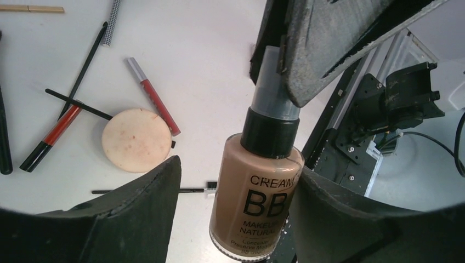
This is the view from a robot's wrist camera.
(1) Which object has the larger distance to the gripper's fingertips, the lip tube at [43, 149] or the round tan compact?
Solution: The lip tube.
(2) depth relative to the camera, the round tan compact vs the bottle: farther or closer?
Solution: Farther.
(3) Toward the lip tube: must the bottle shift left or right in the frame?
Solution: Left.
